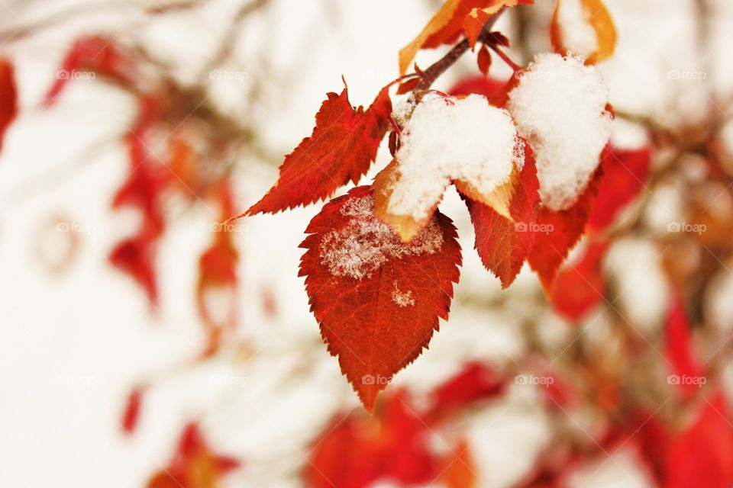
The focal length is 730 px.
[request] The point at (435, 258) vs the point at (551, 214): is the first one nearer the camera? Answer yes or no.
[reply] yes
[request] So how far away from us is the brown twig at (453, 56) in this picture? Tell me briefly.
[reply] Approximately 16.9 centimeters.
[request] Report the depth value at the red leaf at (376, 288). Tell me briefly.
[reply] Its depth is about 16.0 centimeters.
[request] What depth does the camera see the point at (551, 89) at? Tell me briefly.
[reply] I'd estimate 17.4 centimeters.
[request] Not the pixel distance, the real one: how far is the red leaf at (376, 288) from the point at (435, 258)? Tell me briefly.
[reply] 1.5 centimeters
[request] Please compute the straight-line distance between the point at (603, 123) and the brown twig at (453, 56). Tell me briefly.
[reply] Roughly 4.0 centimeters.
